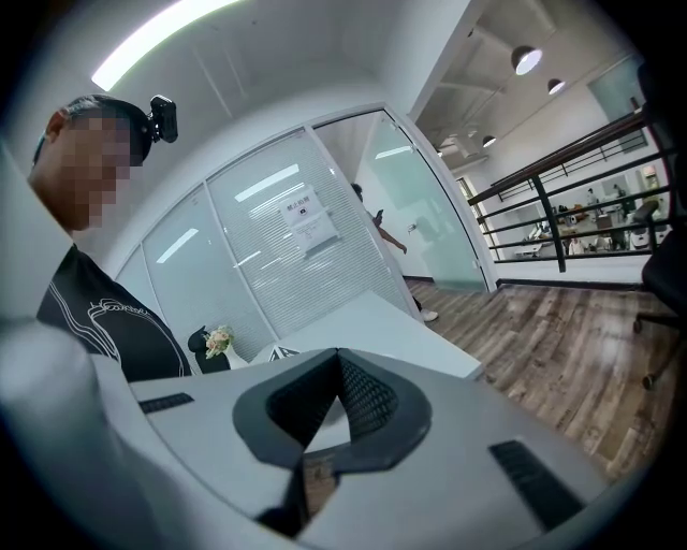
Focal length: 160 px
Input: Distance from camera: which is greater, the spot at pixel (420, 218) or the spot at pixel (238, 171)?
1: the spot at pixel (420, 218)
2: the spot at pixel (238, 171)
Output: 1: the spot at pixel (420, 218)
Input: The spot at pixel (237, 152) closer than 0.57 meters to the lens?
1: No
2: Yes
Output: 1: No
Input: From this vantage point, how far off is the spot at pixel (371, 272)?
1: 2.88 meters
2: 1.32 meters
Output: 2: 1.32 meters
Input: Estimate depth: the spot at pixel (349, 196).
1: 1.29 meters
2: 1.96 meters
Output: 1: 1.29 meters
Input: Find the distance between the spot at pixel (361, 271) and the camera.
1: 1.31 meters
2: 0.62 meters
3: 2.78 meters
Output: 1: 1.31 meters
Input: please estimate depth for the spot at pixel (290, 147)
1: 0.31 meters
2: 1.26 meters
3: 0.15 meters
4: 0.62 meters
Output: 2: 1.26 meters
